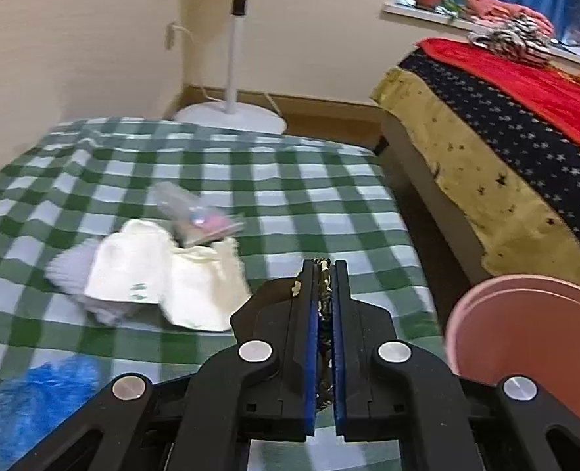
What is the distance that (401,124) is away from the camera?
105.5 cm

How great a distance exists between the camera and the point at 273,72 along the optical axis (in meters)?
1.485

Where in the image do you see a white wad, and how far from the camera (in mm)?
(168, 275), 306 mm

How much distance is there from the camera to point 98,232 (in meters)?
0.360

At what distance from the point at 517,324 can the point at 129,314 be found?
38.9cm

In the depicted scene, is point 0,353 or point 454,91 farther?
point 454,91

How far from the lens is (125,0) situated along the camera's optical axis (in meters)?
0.711

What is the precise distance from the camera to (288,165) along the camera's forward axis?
505 millimetres

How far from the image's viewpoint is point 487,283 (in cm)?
36.8

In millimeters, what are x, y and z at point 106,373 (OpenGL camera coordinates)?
(-124, -97, -245)

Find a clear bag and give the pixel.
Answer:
(194,219)

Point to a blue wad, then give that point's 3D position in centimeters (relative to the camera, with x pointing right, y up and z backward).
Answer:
(17, 406), at (-17.3, -11.6, -19.9)

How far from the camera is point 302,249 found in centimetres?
37.8

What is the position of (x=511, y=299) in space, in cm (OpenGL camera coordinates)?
(23.3, -7.6, -38.4)

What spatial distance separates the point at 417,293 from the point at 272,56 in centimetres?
134.0

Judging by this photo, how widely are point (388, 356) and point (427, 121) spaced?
90.8 centimetres

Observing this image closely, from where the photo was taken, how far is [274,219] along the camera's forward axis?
0.412 m

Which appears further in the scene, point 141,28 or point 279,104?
point 279,104

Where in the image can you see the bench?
(129,170)

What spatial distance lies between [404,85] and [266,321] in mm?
1077

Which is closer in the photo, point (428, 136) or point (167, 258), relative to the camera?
point (167, 258)
